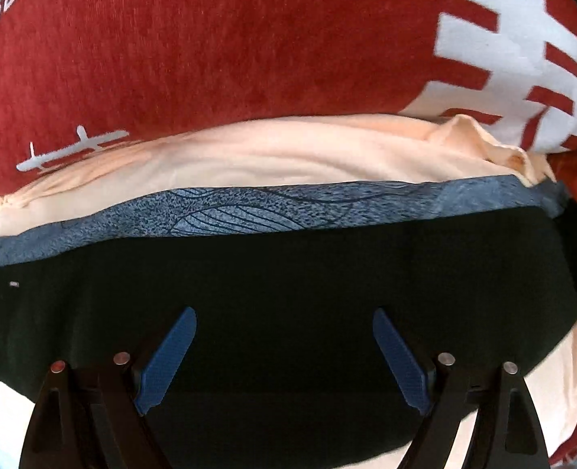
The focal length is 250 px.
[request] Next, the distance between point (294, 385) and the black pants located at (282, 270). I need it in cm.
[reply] 7.2
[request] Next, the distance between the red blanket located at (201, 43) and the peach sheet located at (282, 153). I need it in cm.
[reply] 10.4
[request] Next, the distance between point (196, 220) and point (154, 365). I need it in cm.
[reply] 11.3
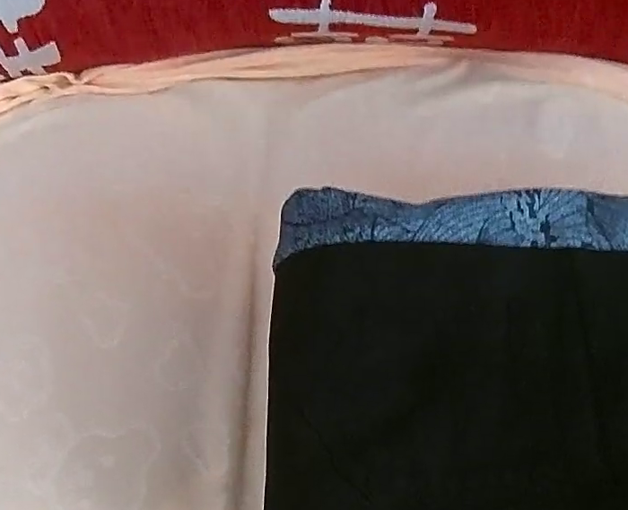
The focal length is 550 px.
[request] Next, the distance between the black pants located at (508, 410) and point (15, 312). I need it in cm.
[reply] 33.7
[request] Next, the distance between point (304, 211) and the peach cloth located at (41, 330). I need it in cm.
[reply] 20.9
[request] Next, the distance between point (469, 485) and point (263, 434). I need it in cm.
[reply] 13.7
